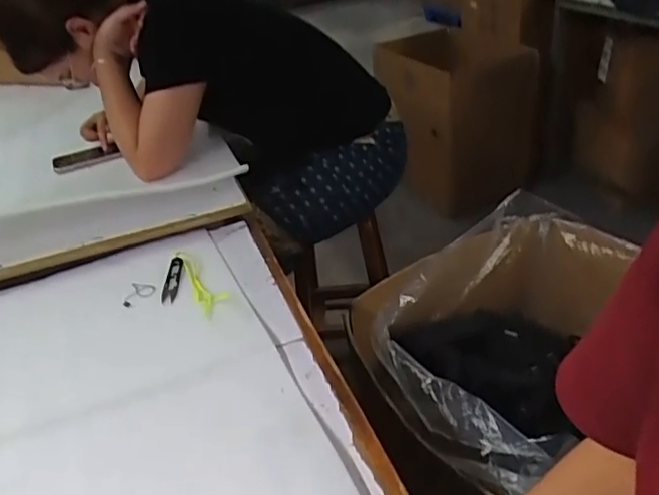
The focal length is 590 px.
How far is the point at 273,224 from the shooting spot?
1.16 metres

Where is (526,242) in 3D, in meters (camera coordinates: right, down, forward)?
(0.412, -0.009, 1.243)

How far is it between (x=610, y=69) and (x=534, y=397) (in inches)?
68.24

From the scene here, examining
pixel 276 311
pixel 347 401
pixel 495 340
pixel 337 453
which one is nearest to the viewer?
pixel 337 453

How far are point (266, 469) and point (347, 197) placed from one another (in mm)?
724

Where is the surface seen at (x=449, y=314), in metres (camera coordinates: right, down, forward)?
(0.244, 0.136, 1.210)

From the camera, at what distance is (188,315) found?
0.83 meters

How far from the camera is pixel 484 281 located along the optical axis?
1217mm

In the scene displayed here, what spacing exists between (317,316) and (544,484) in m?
1.50

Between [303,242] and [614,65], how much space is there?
5.662 feet

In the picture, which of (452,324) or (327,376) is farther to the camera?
(452,324)

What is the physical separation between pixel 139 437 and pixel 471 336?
72.0cm

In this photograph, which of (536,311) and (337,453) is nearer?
(337,453)

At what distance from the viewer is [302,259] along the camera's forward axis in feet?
4.32

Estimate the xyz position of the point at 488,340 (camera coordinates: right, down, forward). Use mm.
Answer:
(315, 184, 1178)

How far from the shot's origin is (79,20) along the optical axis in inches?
38.34

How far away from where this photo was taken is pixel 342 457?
60.3cm

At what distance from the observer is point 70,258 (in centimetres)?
91.7

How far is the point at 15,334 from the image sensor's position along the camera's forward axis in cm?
85.7

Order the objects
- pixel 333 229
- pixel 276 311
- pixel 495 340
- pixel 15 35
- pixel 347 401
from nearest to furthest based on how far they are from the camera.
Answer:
1. pixel 347 401
2. pixel 276 311
3. pixel 15 35
4. pixel 495 340
5. pixel 333 229

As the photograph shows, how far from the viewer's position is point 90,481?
0.59 m

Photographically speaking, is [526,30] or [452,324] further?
[526,30]

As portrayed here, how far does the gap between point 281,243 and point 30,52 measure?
1.867 ft
